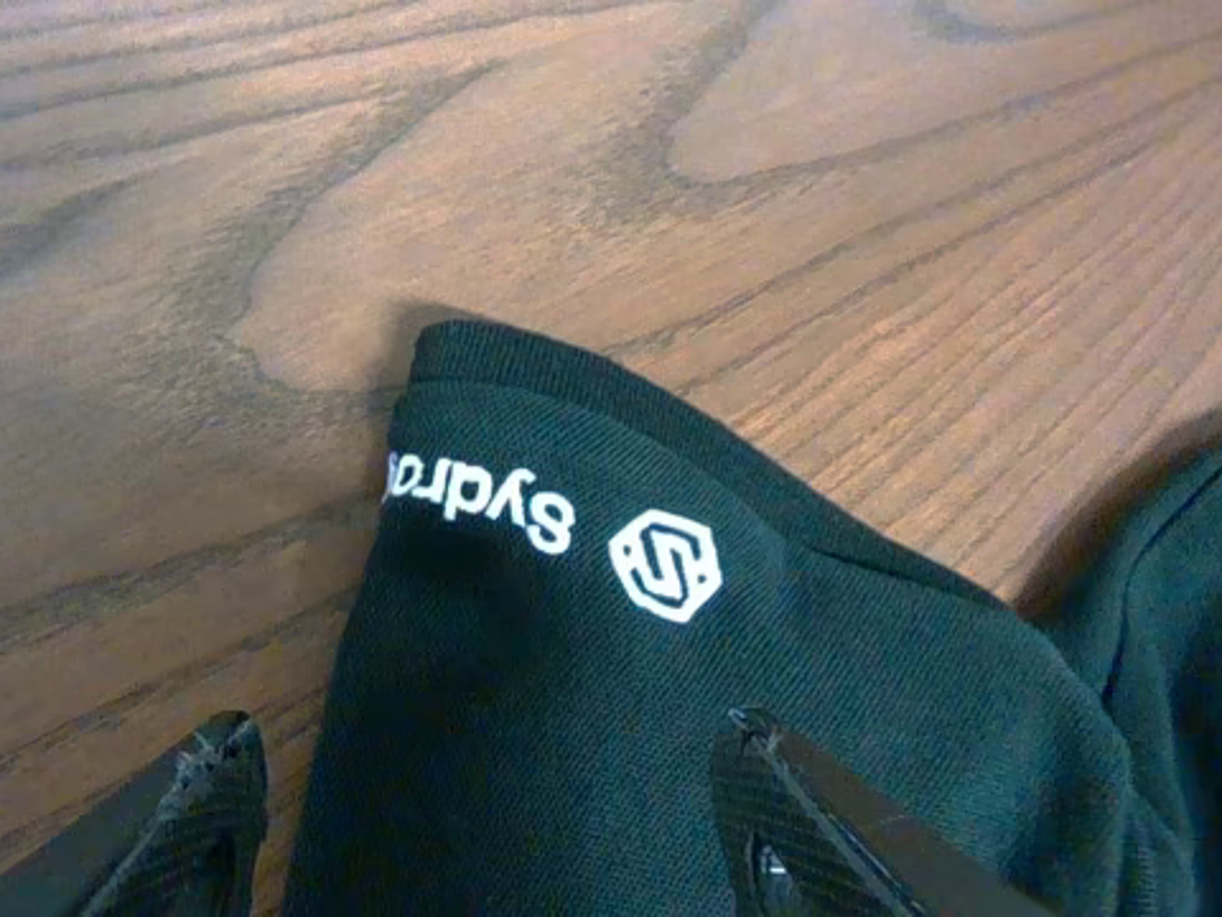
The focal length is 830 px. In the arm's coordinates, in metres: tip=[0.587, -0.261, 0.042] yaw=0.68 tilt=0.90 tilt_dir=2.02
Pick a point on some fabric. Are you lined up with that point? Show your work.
Fabric: at (625, 587)
Going straight down, the gripper lands at: (426, 767)
Offset right in the image ≈ 0.030 m
Offset up in the image ≈ 0.027 m
Image right, in the arm's axes = (cos(yaw), sin(yaw)) = (cos(0.68), sin(0.68)) = (0.778, 0.629)
Image up, in the arm's axes = (-sin(yaw), cos(yaw)) = (-0.629, 0.778)
Move = offset right × image right + offset up × image up = 0.030 × (0.778, 0.629) + 0.027 × (-0.629, 0.778) = (0.006, 0.040) m
Goal = tip + move = (0.587, -0.261) + (0.006, 0.040) = (0.593, -0.221) m
Distance to move = √(0.006² + 0.040²) = 0.040 m
Lined up (within 0.02 m)? 0.040 ≥ 0.02, so no
